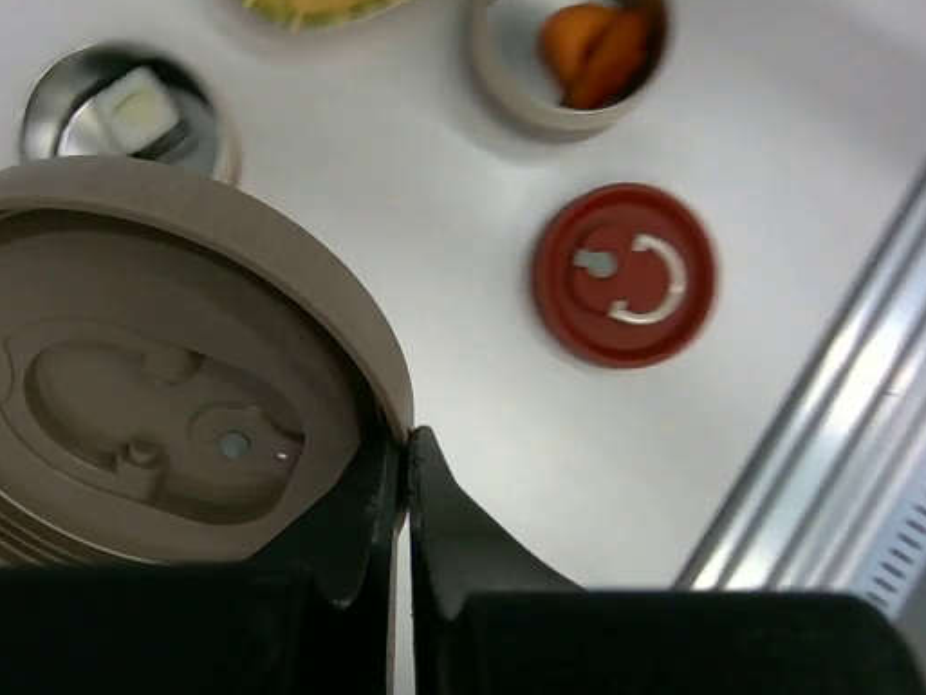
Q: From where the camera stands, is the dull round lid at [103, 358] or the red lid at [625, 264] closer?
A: The dull round lid.
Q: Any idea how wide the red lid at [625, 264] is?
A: 114 mm.
